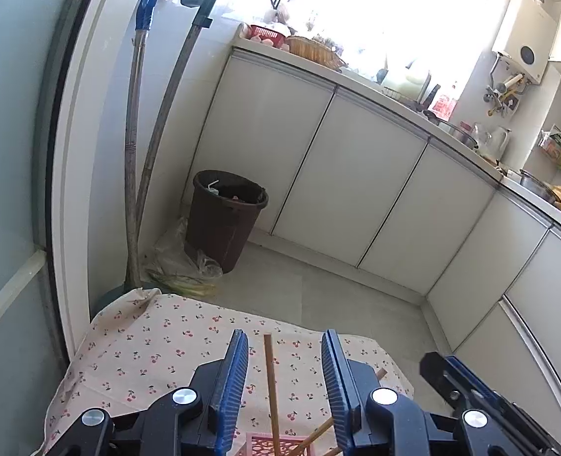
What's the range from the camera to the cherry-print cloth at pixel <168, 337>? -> approximately 44.7 centimeters
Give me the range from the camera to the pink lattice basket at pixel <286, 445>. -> approximately 26.9 centimeters
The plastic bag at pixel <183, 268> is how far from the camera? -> approximately 93.5 centimeters
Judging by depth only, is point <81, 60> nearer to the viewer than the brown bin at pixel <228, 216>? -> yes
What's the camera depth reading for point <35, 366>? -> approximately 25.6 centimeters
